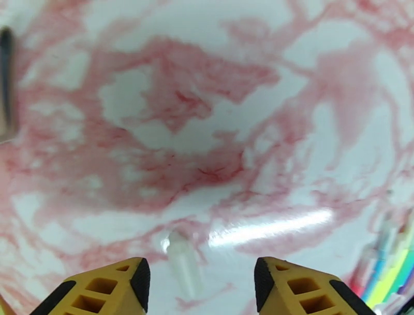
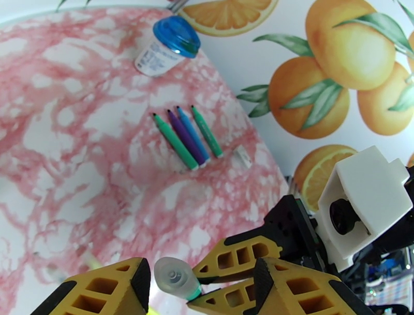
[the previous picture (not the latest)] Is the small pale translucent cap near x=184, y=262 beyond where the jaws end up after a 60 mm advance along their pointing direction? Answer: nope
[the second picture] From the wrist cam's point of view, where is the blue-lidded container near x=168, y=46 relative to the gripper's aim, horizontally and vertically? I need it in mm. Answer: left 56 mm; up 102 mm
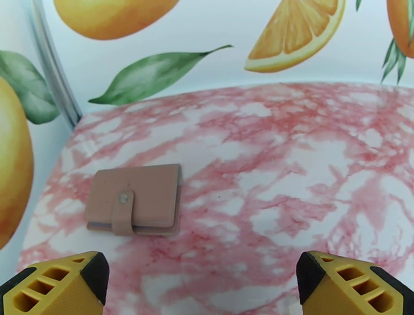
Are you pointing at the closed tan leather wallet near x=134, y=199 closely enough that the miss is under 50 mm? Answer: nope
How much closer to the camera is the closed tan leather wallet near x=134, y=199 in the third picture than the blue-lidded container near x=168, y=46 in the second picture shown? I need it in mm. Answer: 108 mm
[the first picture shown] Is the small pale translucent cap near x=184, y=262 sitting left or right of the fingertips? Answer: left
